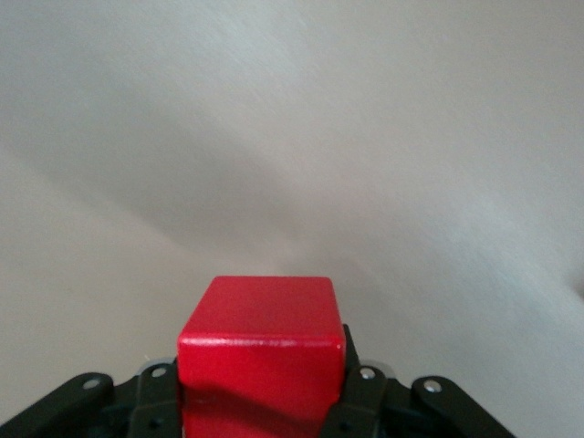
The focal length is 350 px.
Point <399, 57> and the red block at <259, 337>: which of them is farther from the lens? point <399, 57>
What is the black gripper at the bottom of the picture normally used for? It is used for grasping and holding objects so they can be moved.
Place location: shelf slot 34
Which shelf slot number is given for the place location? Slot 34
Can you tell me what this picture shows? A black gripper with metal screws holds a red block in front of a plain, pale grey surface with soft shadows.
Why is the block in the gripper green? The block isn't green; it's red.
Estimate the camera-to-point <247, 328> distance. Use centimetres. about 10.8 cm
